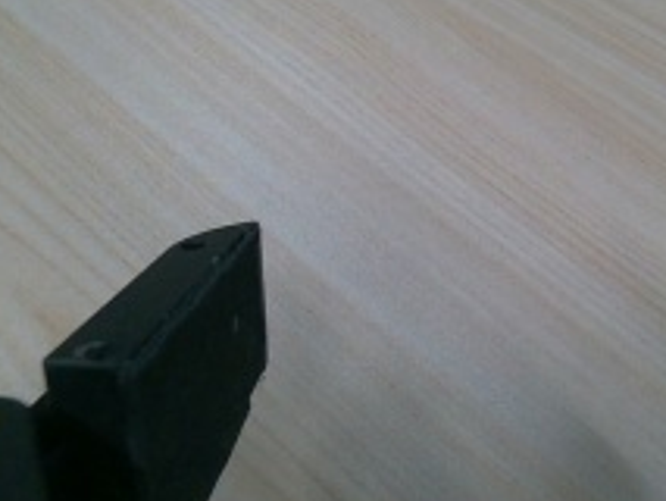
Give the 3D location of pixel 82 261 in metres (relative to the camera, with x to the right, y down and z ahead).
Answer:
(-0.046, 0.002, 0.138)

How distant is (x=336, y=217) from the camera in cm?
14.3

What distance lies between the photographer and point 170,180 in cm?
14.7

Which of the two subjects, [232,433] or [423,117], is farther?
[423,117]

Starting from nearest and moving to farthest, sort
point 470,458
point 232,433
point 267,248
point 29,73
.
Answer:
1. point 232,433
2. point 470,458
3. point 267,248
4. point 29,73

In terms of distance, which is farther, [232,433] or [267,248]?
[267,248]

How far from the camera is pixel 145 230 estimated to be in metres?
0.141

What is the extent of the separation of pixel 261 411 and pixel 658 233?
0.091 m

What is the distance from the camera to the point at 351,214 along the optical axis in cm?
14.3

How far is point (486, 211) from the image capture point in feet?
0.474

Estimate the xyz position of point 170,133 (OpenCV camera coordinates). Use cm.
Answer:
(-3.4, -2.5, 15.3)

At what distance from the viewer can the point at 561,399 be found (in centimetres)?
12.4

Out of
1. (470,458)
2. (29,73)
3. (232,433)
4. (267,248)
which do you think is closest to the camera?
(232,433)

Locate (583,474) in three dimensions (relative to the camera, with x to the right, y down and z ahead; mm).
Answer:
(44, 40, 117)

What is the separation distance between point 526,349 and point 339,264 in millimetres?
40

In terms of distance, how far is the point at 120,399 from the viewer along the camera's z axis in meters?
0.066

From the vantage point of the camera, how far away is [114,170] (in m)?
0.148

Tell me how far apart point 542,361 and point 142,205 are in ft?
0.279

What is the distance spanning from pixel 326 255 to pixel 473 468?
0.049 metres

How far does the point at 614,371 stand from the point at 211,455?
8.1 centimetres

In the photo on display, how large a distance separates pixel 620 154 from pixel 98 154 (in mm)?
116

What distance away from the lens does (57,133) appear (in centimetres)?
15.3

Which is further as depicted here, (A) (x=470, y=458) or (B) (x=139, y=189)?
(B) (x=139, y=189)
